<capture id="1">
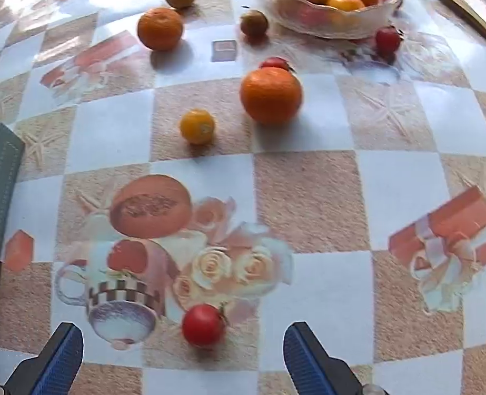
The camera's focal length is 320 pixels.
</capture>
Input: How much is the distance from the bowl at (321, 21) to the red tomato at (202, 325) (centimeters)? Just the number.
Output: 21.1
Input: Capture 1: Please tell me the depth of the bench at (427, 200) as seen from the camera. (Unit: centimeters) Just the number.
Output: 18.5
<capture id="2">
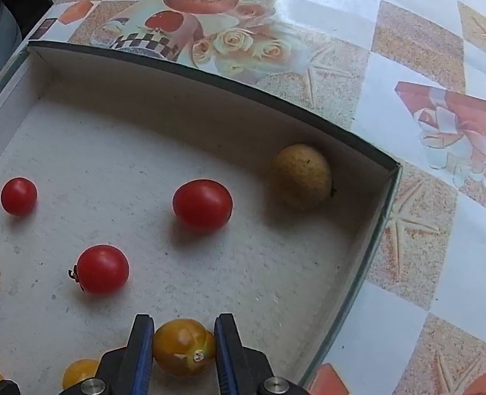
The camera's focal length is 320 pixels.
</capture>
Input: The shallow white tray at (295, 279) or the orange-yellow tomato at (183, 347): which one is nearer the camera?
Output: orange-yellow tomato
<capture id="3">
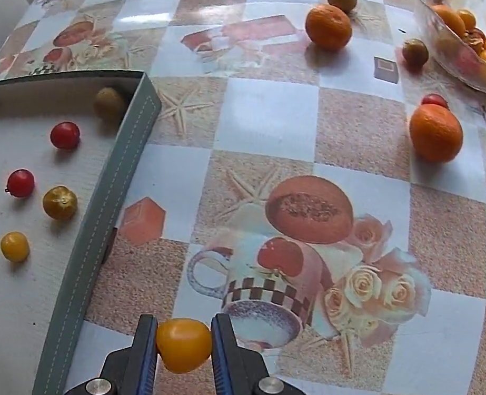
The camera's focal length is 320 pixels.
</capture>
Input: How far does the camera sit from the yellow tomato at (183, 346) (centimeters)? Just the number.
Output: 10.3
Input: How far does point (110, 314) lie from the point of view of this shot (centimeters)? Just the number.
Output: 17.8
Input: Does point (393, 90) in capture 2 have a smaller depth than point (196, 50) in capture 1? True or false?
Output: true
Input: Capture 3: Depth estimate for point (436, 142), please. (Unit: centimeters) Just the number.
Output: 17.2
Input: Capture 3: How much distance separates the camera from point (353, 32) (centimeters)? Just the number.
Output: 24.1
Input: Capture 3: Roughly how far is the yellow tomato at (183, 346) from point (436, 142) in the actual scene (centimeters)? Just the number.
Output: 17.9
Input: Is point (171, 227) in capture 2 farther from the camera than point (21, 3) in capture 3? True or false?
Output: false
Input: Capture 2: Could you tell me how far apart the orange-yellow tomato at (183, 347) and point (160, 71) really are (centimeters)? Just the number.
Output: 11.7
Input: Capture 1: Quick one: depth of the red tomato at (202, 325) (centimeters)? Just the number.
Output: 14.7
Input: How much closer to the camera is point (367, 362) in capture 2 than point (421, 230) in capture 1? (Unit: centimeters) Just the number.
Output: 5.8
